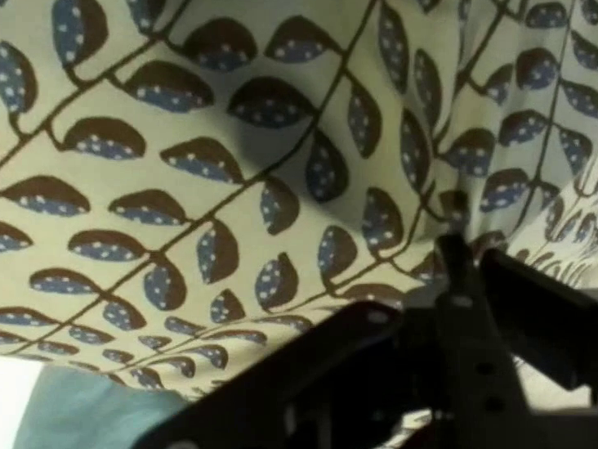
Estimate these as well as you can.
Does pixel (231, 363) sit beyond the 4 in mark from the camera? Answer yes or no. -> Yes
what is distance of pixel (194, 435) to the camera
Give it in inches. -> Estimated at 3.6 in.
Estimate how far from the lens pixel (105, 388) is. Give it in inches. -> Around 19.2 in.
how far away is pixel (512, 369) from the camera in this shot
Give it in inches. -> It's 3.7 in away.
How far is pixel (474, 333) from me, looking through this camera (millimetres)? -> Approximately 106 mm.
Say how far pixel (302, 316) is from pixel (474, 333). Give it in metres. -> About 0.068 m apart.
